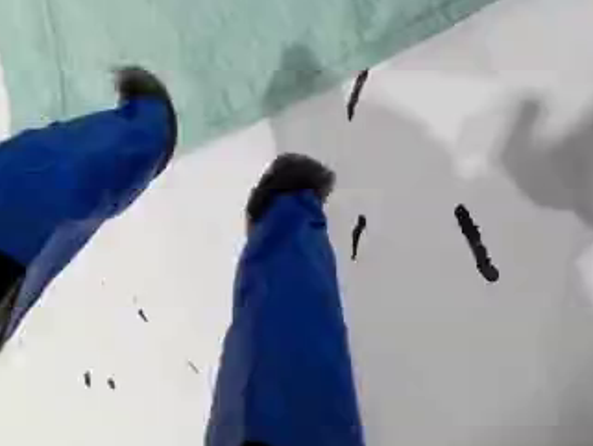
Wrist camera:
**So which is further, the spot at (x=106, y=280) or the spot at (x=536, y=106)?**
the spot at (x=106, y=280)

**Could you figure out which of the spot at (x=126, y=439) and the spot at (x=350, y=191) is farther away?**
the spot at (x=126, y=439)

**From where this photo was taken, how far away is the spot at (x=359, y=252)?**
roughly 187 millimetres

**How much distance separates the camera from the spot at (x=544, y=402)?**
roughly 171 millimetres

**Let me know the depth of the spot at (x=588, y=17).**
roughly 157 millimetres

**Not the pixel distance, the real one: how far is the spot at (x=106, y=280) from the spot at (x=588, y=17)?**
roughly 129 millimetres

**Find the distance between the spot at (x=536, y=106) and the spot at (x=359, y=252).**
roughly 46 millimetres

